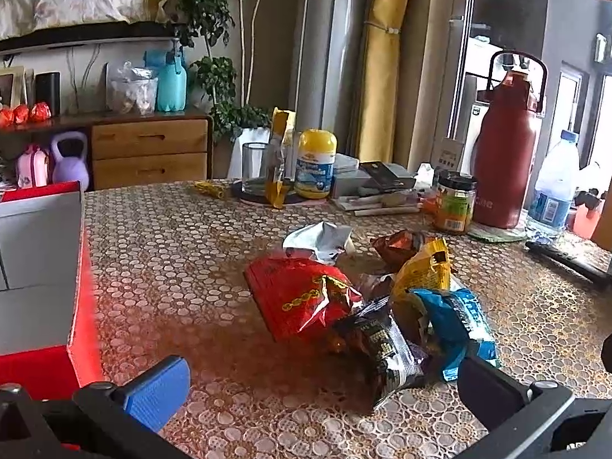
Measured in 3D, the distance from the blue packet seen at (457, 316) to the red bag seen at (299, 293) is 129 mm.
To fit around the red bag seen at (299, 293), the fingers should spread 73 mm.
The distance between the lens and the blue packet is 325 mm.
